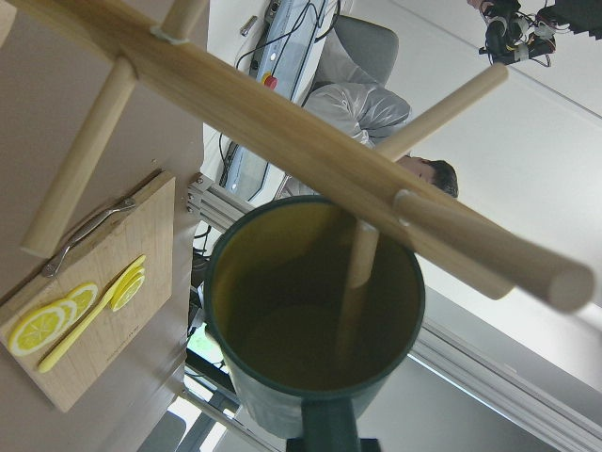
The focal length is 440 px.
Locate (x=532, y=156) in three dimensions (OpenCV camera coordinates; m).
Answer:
(1.311, -0.407, 2.477)

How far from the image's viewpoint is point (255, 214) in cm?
17.0

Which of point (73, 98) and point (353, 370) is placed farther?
point (73, 98)

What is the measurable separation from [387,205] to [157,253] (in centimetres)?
51.5

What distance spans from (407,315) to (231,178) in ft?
2.884

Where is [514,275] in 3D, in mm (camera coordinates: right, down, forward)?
(42, 9, 87)

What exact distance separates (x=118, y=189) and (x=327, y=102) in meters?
0.907

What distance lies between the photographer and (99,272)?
1.601 feet

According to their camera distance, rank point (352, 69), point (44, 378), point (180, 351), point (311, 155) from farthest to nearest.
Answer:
1. point (352, 69)
2. point (180, 351)
3. point (44, 378)
4. point (311, 155)

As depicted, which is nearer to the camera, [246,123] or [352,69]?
[246,123]

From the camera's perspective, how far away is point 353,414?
0.130m

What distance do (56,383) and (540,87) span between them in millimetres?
2452

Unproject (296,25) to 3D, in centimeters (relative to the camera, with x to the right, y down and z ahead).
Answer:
(-0.9, -39.8, 85.9)

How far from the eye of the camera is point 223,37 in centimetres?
69.0

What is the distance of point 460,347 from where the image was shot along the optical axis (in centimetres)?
57.7

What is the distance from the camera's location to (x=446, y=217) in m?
0.118

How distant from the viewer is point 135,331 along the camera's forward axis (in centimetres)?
72.0

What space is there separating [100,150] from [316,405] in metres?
0.116

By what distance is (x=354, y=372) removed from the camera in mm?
203

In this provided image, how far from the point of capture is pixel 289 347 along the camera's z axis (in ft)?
0.698

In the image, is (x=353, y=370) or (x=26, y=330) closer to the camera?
(x=353, y=370)

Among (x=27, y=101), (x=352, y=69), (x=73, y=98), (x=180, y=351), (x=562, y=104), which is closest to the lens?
(x=27, y=101)

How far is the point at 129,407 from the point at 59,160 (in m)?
0.864
